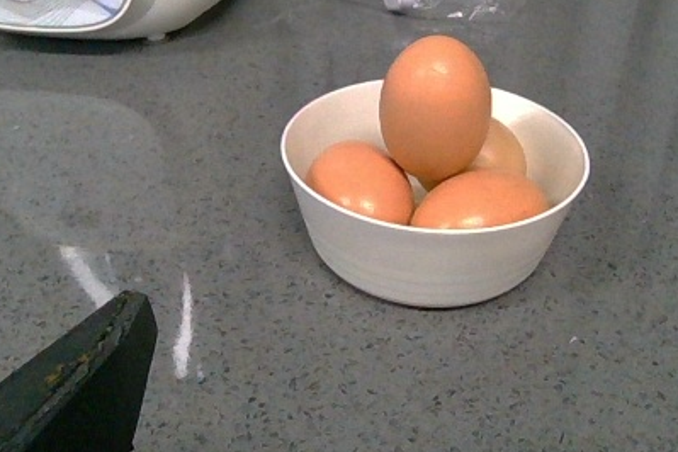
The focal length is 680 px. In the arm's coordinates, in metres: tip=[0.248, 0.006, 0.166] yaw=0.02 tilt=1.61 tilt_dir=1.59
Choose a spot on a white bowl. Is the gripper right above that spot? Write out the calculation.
White bowl: at (434, 250)
Spot straight below the gripper: below the image
Gap right in the image ≈ 0.015 m
Gap up in the image ≈ 0.105 m
Image right, in the arm's axes = (cos(yaw), sin(yaw)) = (cos(0.02), sin(0.02)) = (1.000, 0.020)
Image up, in the arm's axes = (-sin(yaw), cos(yaw)) = (-0.020, 1.000)
Move = gap right * image right + gap up * image up = 0.015 * (1.000, 0.020) + 0.105 * (-0.020, 1.000) = (0.013, 0.105) m
Target = tip + move = (0.248, 0.006) + (0.013, 0.105) = (0.261, 0.111) m
Distance to move = sqrt(0.013^2 + 0.105^2) = 0.106 m
Lined up (within 0.02 m)? 0.106 >= 0.02, so no
